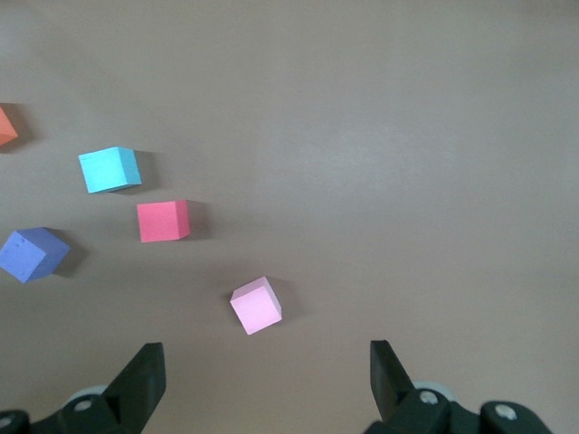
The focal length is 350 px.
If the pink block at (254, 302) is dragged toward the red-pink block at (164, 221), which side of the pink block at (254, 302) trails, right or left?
Right.

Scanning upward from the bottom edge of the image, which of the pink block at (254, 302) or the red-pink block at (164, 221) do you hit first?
The pink block.

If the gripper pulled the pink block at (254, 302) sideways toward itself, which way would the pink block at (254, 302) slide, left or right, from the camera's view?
Right.

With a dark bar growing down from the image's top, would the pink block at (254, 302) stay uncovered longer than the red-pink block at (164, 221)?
Yes.

